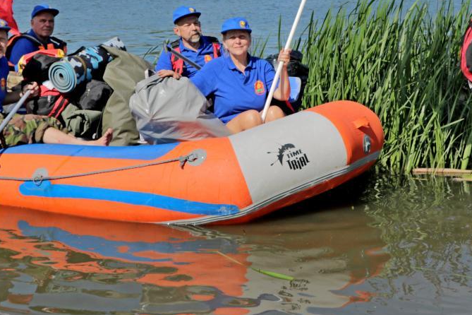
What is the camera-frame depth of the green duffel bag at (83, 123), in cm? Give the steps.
Edge pixels: (60, 116), (101, 127)
Real size across the line of sight ≈ 33.2 cm
Apparent size = sqrt((101 - 60)^2 + (127 - 116)^2) = 42 px
Focal length ≈ 830 px
Distance from the camera = focal length * real size / apparent size = 830 * 33.2 / 42 = 656.1 cm
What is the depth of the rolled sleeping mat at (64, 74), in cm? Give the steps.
Edge pixels: (63, 59), (62, 93)
Real size across the line of sight ≈ 26.9 cm
Apparent size = sqrt((63 - 62)^2 + (93 - 59)^2) = 34 px
Distance from the camera = focal length * real size / apparent size = 830 * 26.9 / 34 = 656.7 cm
